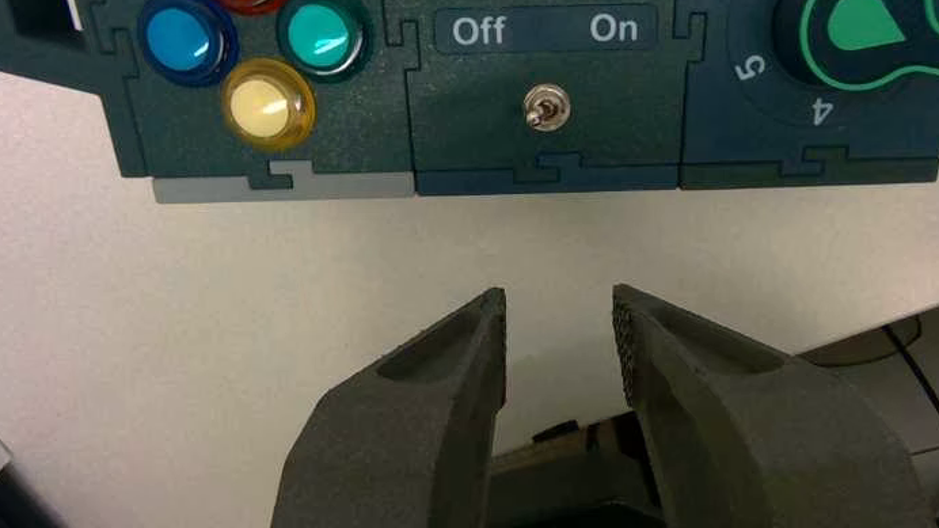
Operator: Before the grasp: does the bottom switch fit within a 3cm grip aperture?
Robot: yep
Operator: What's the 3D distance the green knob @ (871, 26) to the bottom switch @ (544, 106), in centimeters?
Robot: approximately 10.7cm
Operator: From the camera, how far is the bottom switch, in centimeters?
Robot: approximately 20.9cm
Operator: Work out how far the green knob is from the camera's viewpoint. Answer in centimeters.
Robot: approximately 18.2cm
